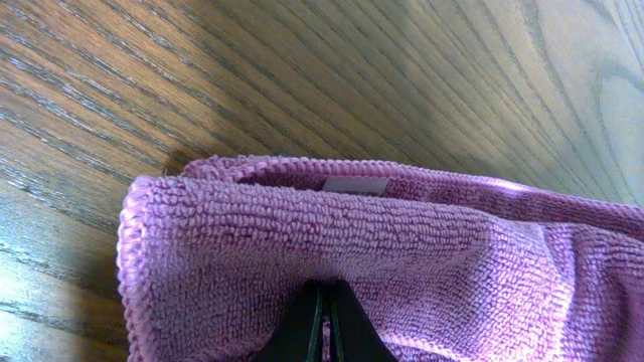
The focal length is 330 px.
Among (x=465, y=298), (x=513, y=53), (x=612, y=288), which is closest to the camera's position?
(x=465, y=298)

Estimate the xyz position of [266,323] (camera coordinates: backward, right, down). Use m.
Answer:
(-0.087, -0.016, 0.038)

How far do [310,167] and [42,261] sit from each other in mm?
64

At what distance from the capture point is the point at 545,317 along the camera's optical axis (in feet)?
0.37

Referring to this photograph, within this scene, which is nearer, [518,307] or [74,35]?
[74,35]

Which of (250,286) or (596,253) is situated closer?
(250,286)

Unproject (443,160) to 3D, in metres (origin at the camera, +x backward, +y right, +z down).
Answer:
(-0.130, 0.047, -0.008)

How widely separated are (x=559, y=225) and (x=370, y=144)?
8.0cm

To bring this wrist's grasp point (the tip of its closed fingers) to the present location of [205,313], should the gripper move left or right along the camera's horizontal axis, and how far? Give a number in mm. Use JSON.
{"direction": "left", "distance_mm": 28}

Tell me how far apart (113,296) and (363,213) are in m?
0.06

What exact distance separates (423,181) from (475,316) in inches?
1.80

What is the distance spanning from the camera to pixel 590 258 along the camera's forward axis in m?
0.12

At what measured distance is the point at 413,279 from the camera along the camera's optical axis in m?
0.10

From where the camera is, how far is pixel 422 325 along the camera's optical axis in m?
0.10

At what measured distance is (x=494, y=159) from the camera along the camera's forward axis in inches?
5.75

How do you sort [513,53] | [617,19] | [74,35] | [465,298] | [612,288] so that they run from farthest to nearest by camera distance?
[617,19] > [513,53] > [612,288] > [465,298] > [74,35]

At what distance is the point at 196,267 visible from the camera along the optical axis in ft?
0.24

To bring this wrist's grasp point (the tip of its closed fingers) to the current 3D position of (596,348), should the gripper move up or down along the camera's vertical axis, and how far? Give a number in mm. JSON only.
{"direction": "down", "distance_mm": 30}

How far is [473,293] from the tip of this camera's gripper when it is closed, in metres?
0.05

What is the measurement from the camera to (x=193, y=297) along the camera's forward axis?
76 mm

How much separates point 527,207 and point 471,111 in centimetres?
4.5

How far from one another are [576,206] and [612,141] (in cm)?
11.0

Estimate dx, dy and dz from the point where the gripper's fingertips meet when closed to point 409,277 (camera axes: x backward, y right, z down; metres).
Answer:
(0.000, 0.026, -0.006)

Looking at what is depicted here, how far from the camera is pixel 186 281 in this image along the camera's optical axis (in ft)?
0.24

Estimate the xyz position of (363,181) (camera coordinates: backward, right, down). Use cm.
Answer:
(-9.9, 1.2, 0.0)

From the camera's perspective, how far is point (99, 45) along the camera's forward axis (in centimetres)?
7.3

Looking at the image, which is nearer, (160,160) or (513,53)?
(160,160)
